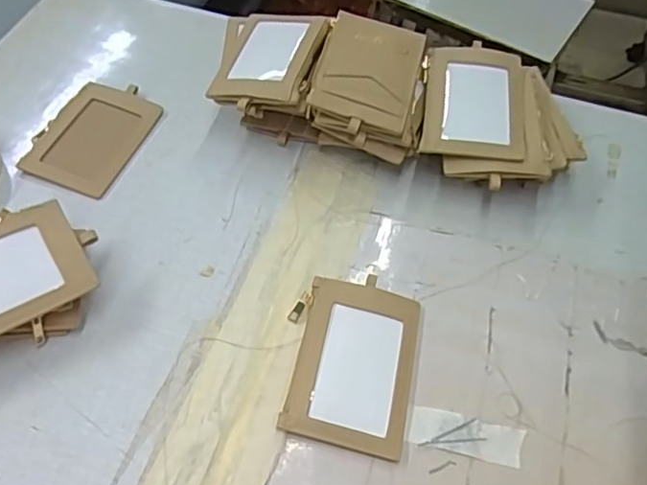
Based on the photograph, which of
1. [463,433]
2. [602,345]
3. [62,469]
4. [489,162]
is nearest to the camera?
[62,469]

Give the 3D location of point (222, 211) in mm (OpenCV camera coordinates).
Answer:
(-77, -24, 448)

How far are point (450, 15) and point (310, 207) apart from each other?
0.77 metres

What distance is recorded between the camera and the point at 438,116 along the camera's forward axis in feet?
1.54

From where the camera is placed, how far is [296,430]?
352mm

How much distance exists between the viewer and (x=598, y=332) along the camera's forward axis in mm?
413

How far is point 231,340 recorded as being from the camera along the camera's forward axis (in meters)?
0.39

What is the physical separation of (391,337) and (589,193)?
21.8 centimetres

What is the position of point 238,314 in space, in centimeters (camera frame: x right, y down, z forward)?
(-5.8, 4.9, 39.7)

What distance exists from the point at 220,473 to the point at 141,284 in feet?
0.47

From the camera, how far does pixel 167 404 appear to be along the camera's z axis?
13.92 inches

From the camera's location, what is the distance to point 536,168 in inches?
17.61

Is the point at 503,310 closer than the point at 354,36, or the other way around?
the point at 503,310

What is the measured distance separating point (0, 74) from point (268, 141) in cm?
25.4

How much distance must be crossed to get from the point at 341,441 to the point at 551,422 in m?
0.13

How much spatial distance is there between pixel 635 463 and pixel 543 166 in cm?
20.3

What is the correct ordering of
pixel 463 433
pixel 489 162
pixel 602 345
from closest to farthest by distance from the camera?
pixel 463 433
pixel 602 345
pixel 489 162

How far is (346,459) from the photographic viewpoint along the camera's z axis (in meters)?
0.35

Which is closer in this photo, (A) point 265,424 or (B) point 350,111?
(A) point 265,424

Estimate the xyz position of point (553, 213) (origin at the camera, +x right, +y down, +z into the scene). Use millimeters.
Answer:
(174, -22, 480)

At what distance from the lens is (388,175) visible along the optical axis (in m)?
0.49

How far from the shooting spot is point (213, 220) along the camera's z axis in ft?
1.45

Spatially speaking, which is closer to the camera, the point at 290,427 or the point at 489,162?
the point at 290,427
